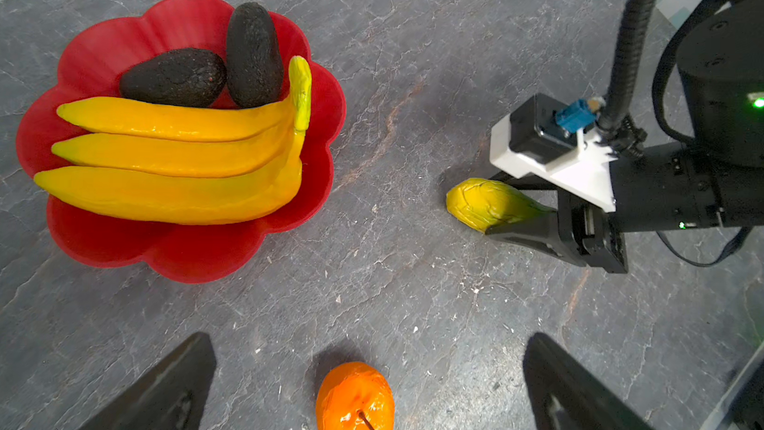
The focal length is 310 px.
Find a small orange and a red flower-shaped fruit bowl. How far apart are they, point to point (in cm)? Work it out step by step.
Small orange: pixel (354, 406), depth ≈ 22.8 cm
Red flower-shaped fruit bowl: pixel (192, 254), depth ≈ 24.5 cm
Gap across the image ≈ 16.1 cm
Depth gap = 24.5 − 22.8 = 1.7 cm
Total distance = √(gap across the image² + depth gap²) = √(16.1² + 1.7²) = 16.2 cm
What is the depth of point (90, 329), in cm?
25.1
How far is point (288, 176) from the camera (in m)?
0.249
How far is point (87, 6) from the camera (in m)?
0.342
